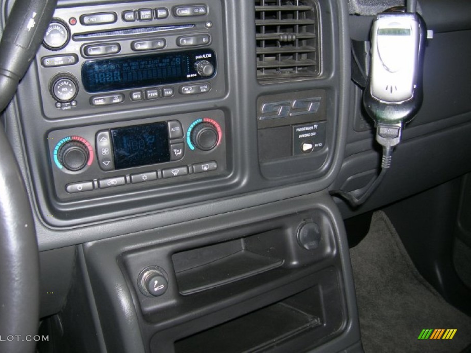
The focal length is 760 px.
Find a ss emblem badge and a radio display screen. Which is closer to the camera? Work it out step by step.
Ss emblem badge: pixel (289, 108), depth ≈ 88.3 cm
Radio display screen: pixel (143, 70), depth ≈ 79.5 cm
Comparison: 79.5 < 88.3
Answer: radio display screen
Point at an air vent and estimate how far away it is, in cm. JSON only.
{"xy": [286, 37], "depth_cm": 86.5}
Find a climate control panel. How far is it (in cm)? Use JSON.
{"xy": [138, 154], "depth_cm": 82.2}
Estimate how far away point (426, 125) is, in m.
1.059
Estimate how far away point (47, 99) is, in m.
0.776
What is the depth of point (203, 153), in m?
0.856
